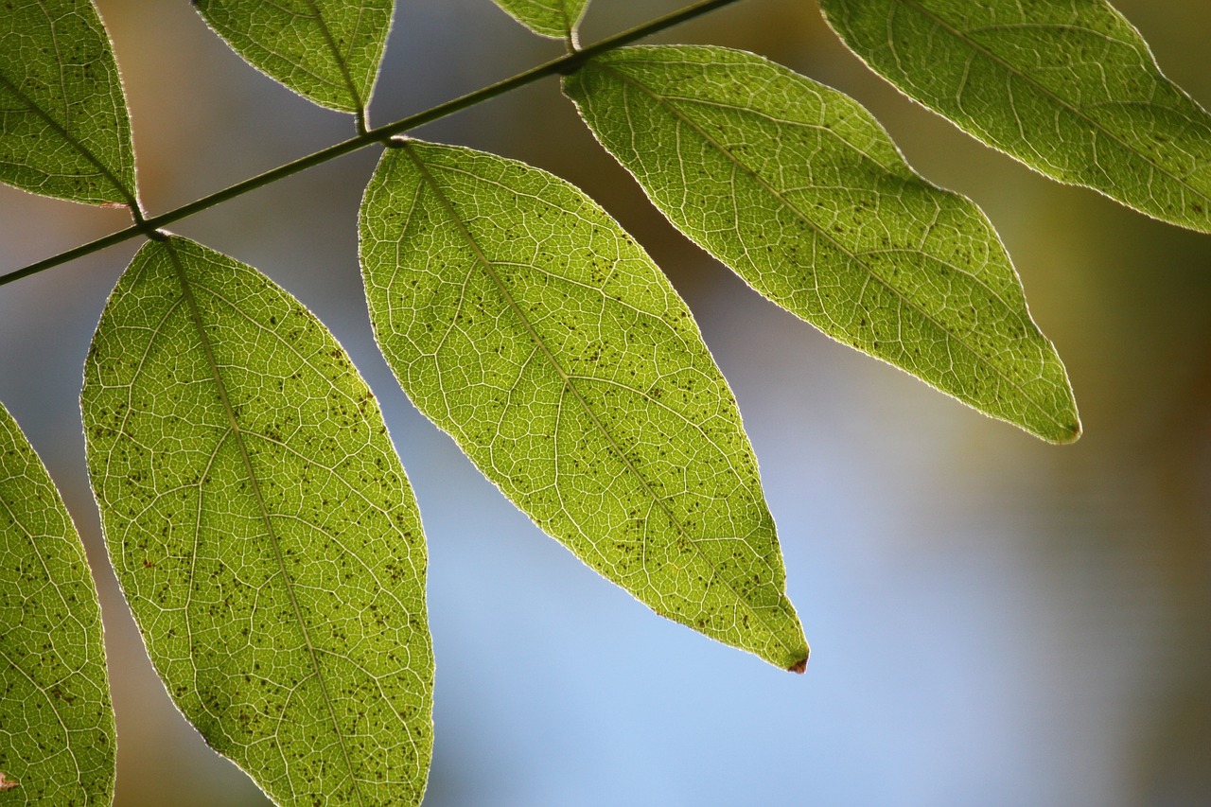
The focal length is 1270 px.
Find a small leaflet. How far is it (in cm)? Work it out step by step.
Pixel: (260, 527)
Edges: (154, 241), (362, 803)
Span in pixels = √((362 - 154)² + (803 - 241)²) = 599 px
Real span ≈ 4.6 cm
Depth = focal length · real span / span in pixels = 1270 · 4.6 / 599 = 9.8 cm
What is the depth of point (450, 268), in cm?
9.8
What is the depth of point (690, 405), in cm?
9.7
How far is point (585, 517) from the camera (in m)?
0.10
